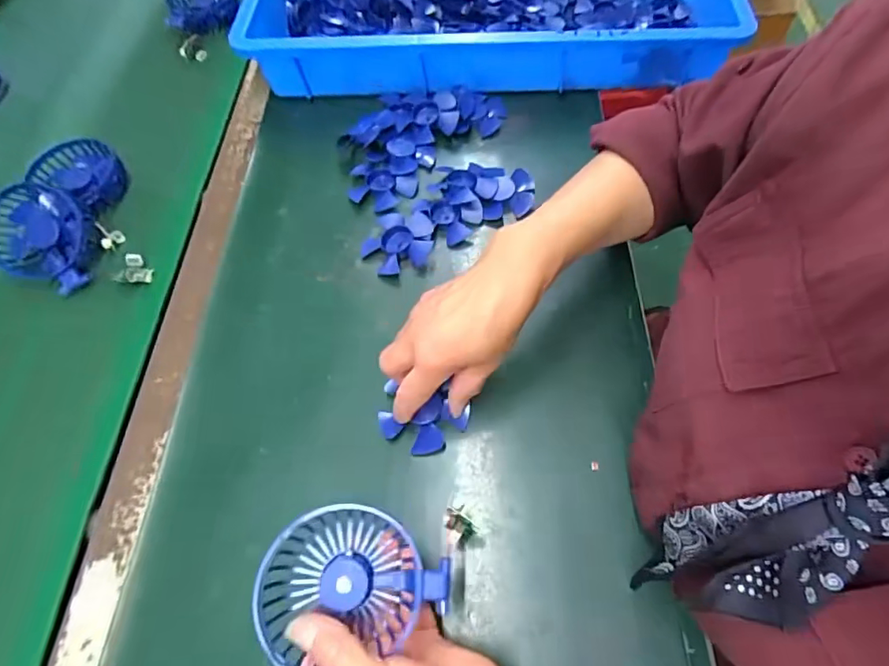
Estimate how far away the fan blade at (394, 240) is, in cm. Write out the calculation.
Endpoints: (362, 246), (434, 246)
Real size ≈ 7.0 cm
Size in the image = 434 - 362 = 72 px
Focal length ≈ 510 px
Distance = focal length * real size / size in the image = 510 * 7.0 / 72 = 49.6 cm
